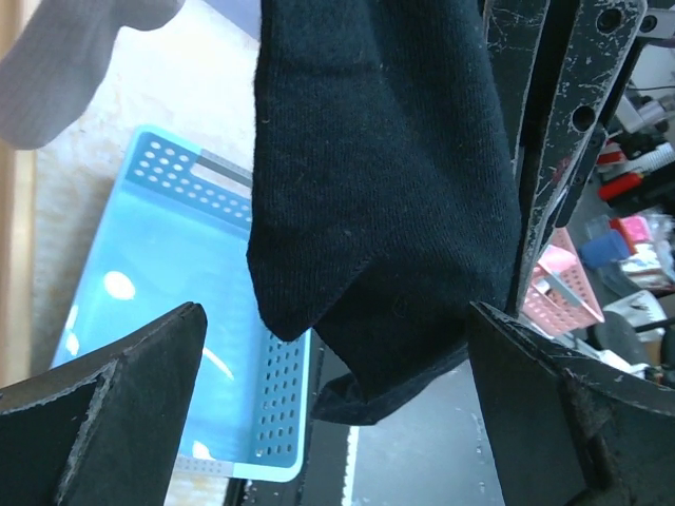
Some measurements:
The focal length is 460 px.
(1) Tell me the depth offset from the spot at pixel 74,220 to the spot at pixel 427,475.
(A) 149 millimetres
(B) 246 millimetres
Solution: A
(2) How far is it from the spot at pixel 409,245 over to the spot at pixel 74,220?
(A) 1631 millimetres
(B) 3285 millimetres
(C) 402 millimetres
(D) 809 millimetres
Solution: C
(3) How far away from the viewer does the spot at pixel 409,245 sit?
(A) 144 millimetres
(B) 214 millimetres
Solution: A
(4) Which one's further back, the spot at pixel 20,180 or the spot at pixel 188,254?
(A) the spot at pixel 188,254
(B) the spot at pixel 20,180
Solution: A
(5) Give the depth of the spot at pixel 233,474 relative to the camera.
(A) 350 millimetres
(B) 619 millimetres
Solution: A
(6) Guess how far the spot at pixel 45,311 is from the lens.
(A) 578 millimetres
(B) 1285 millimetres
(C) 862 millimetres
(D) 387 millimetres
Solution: D
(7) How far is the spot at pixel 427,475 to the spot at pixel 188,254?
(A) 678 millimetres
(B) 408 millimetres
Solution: B
